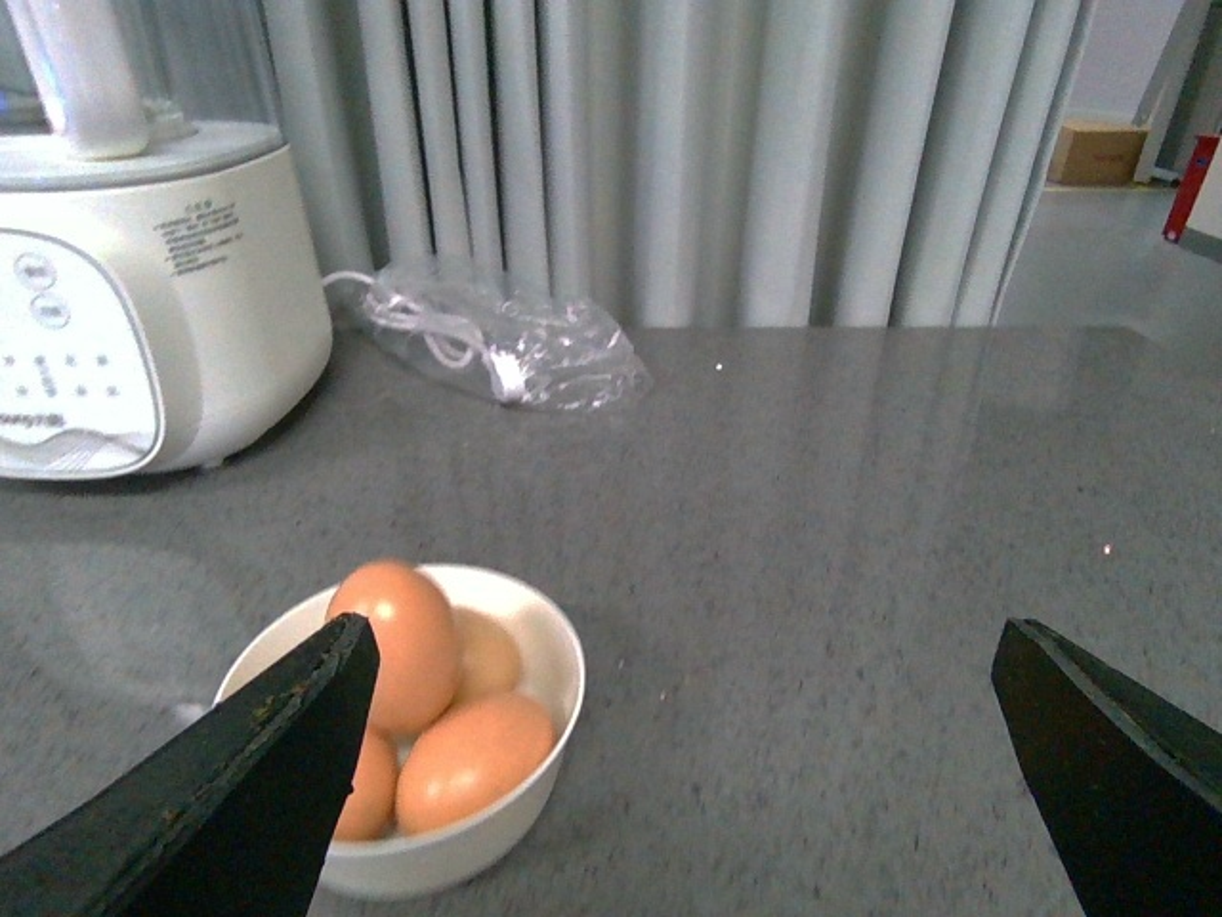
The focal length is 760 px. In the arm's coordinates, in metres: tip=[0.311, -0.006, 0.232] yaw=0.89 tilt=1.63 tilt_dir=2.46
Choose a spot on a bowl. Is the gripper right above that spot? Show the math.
Bowl: pixel (545, 669)
Where the gripper would land: below the image
Error right in the image: about -0.036 m
Error up in the image: about 0.133 m
Image right, in the arm's axes = (cos(yaw), sin(yaw)) = (cos(0.89), sin(0.89)) = (0.629, 0.777)
Image up, in the arm's axes = (-sin(yaw), cos(yaw)) = (-0.777, 0.629)
Move = error right * image right + error up * image up = -0.036 * (0.629, 0.777) + 0.133 * (-0.777, 0.629) = (-0.126, 0.056) m
New position = tip + move = (0.311, -0.006) + (-0.126, 0.056) = (0.185, 0.050) m
Distance to move = sqrt((-0.126)^2 + 0.056^2) = 0.138 m
Lined up (within 0.02 m)? 0.138 >= 0.02, so no
